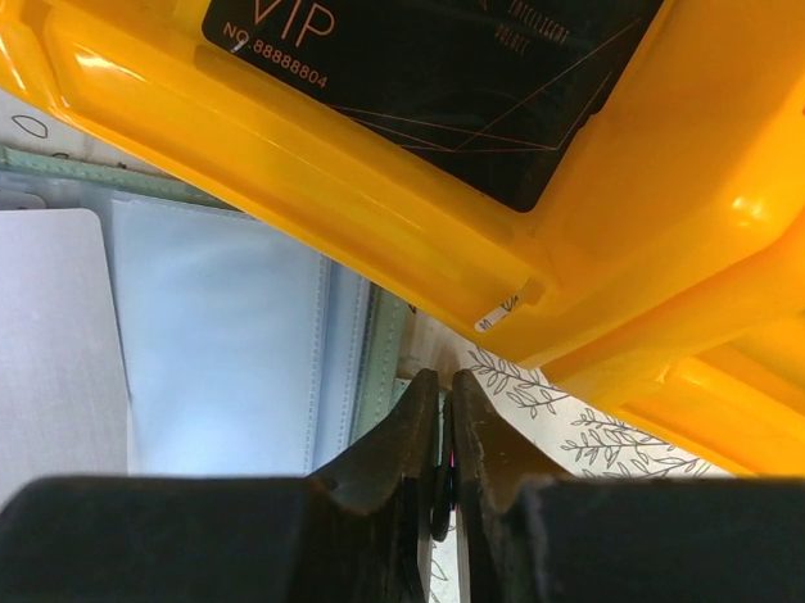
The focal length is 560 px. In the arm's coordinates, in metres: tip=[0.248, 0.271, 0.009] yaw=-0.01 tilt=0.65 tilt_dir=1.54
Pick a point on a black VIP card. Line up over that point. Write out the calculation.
Black VIP card: pixel (475, 77)
Where the gripper would land: (445, 382)
Error right in the picture ≈ 0.007 m
Error up in the picture ≈ 0.076 m
Picture right, in the arm's axes = (cos(yaw), sin(yaw)) = (cos(-0.01), sin(-0.01)) = (1.000, -0.010)
Picture up, in the arm's axes = (-sin(yaw), cos(yaw)) = (0.010, 1.000)
Move = error right × picture right + error up × picture up = 0.007 × (1.000, -0.010) + 0.076 × (0.010, 1.000) = (0.008, 0.076) m
New position = tip + move = (0.248, 0.271) + (0.008, 0.076) = (0.256, 0.347) m
Distance to move = √(0.008² + 0.076²) = 0.076 m
Already lined up (within 0.02 m)? 0.076 ≥ 0.02, so no
